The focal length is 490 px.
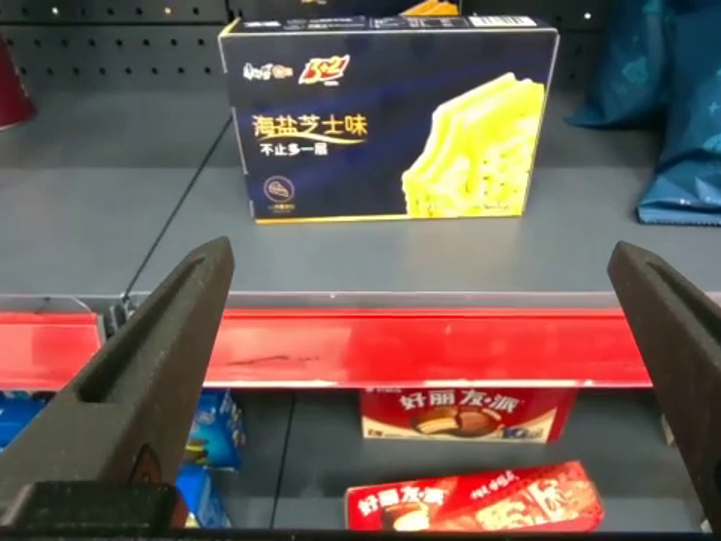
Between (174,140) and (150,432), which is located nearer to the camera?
(150,432)

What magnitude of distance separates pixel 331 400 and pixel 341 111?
47.8cm

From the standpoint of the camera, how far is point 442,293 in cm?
23.5

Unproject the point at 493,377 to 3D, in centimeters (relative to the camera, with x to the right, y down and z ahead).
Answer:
(6.6, 5.3, 24.0)

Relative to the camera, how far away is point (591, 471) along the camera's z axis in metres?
0.57

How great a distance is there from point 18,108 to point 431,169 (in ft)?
1.15

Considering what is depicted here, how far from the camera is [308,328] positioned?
238 mm

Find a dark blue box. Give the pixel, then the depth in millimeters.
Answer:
(389, 120), 249 millimeters

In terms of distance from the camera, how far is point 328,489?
0.57 meters

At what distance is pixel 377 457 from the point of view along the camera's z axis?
0.60 metres

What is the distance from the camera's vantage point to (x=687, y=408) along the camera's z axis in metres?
0.09

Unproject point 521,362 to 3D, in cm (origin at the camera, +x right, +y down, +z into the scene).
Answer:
(7.9, 4.5, 23.6)

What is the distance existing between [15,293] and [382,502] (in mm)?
345

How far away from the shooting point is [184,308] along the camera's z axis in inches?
3.80

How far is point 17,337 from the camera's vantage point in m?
0.25

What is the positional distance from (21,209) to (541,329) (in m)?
0.31

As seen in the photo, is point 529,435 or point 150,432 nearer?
point 150,432

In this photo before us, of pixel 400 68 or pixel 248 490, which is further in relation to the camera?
pixel 248 490
